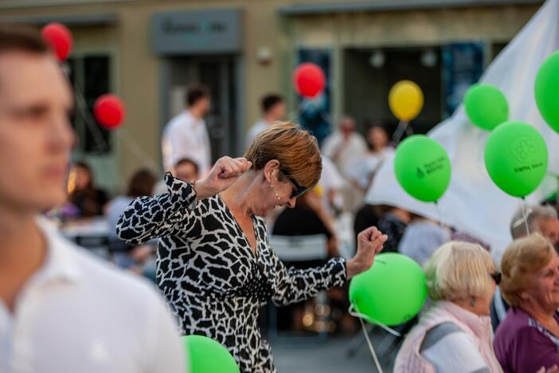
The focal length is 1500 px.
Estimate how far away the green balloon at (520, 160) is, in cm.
668.9
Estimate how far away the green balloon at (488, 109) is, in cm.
831.9
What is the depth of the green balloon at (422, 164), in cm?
729.6
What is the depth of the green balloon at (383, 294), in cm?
598.4
